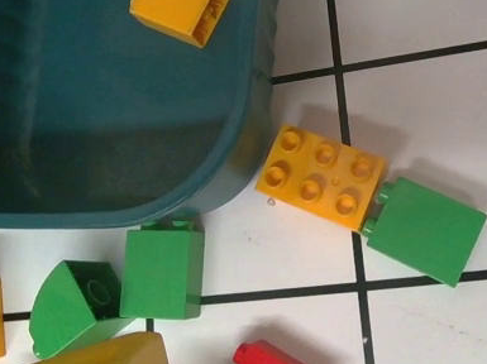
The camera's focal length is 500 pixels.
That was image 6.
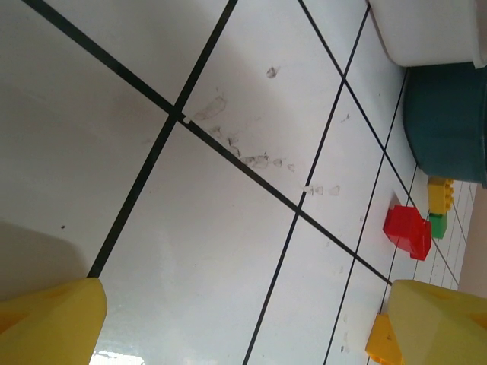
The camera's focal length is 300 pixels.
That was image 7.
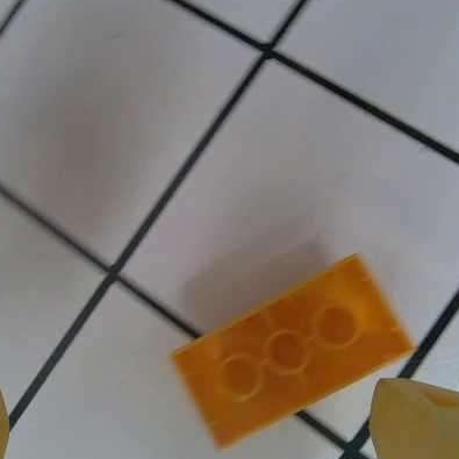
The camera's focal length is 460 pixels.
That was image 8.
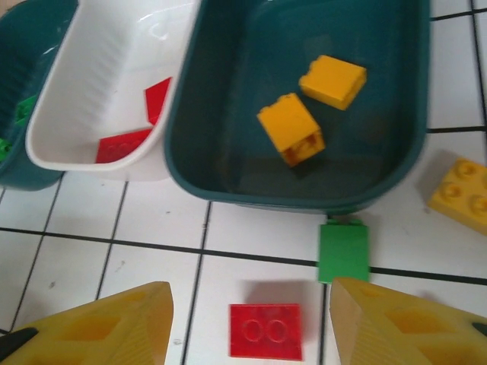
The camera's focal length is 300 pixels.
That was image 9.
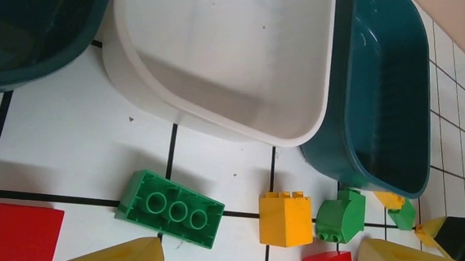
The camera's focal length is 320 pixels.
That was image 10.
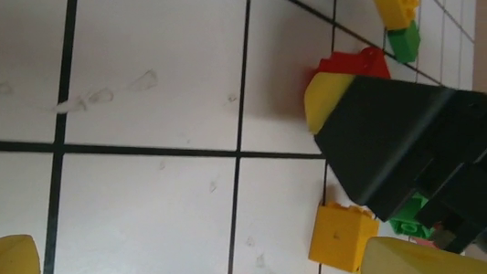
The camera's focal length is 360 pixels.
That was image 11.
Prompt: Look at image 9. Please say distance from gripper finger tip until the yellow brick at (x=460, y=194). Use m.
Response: roughly 0.151 m

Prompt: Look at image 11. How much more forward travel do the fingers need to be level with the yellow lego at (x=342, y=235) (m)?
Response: Around 0.114 m forward.

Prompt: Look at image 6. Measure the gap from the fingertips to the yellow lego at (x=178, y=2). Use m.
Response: 0.200 m in a straight line.

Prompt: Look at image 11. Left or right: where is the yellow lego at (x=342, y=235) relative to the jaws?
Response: Looks like right.

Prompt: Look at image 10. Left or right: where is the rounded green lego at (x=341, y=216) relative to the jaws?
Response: Right.

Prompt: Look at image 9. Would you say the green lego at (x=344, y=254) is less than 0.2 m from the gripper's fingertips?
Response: yep

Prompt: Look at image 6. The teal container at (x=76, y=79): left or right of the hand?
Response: Left, as far as I can tell.

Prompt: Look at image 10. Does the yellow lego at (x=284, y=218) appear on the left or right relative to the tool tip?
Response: Right!

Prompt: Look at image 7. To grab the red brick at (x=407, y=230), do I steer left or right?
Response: Right, no doubt.

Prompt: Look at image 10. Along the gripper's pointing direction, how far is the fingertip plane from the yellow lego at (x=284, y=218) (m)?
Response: Roughly 0.131 m ahead of the tips.

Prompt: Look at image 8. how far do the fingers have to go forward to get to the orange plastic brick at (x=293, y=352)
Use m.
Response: Roughly 0.038 m ahead of the tips.

